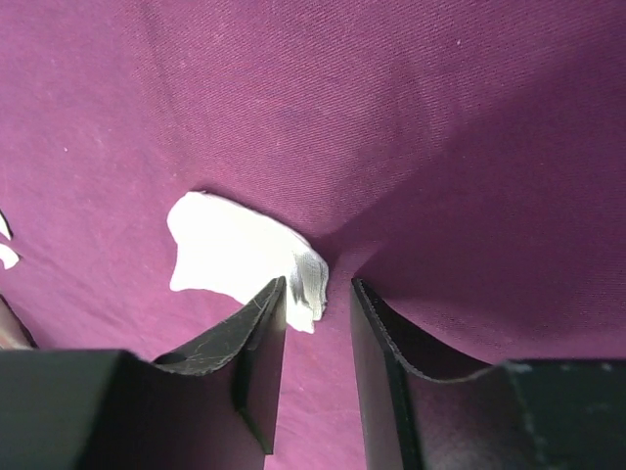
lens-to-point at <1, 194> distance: 286 millimetres.
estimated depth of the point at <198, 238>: 169 millimetres.
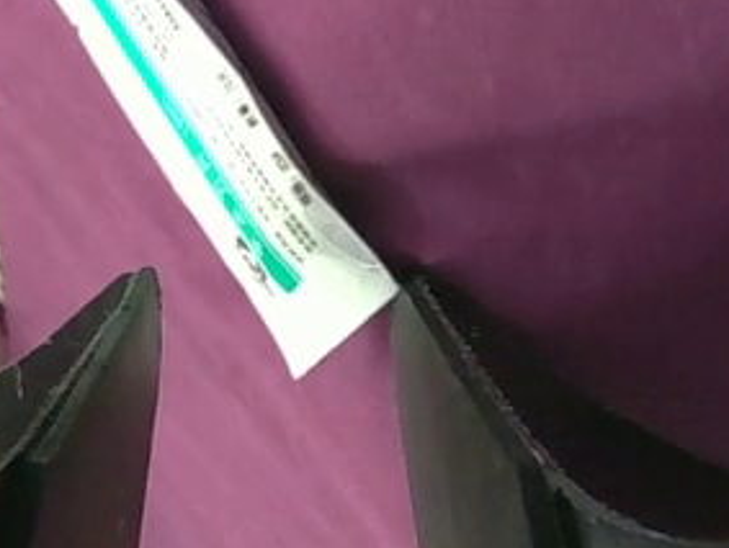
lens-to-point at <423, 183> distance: 130 millimetres.
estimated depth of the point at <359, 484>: 190 millimetres.
